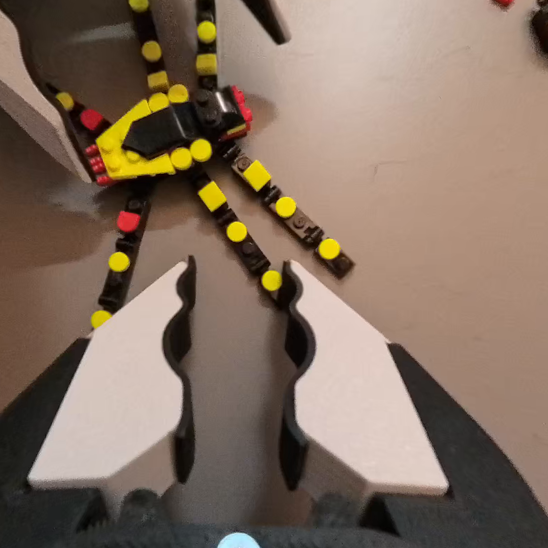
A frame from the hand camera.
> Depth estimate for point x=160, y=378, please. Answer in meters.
0.079 meters
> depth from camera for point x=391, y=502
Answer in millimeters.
60 millimeters
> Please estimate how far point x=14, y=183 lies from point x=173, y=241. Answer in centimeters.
7.6 centimeters
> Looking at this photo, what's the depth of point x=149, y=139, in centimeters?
14.3 centimeters
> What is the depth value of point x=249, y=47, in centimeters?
17.3 centimeters
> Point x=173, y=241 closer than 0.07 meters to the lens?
no
